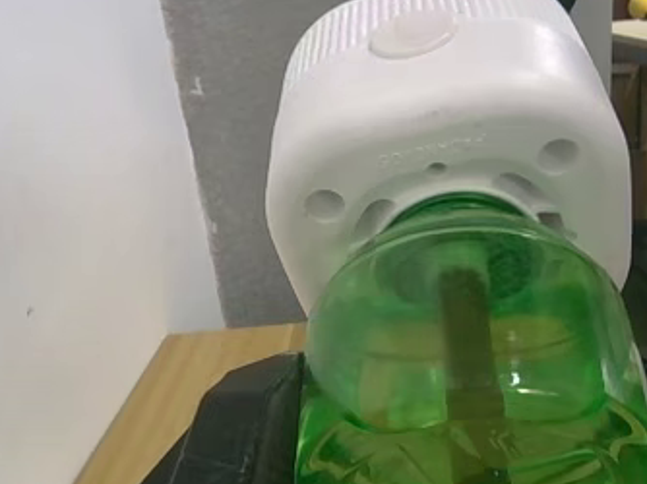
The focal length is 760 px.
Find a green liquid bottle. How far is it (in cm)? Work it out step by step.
Position in the image: (481, 438)
Opposite edges: (305, 384), (644, 384)
Span in the image = 644 - 305 = 339 px
Physical span ≈ 3.8 cm
Depth = focal length × physical span / span in the image = 760 × 3.8 / 339 = 8.5 cm
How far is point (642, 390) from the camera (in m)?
0.08
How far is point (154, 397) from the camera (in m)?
0.50
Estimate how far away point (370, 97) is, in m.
0.10
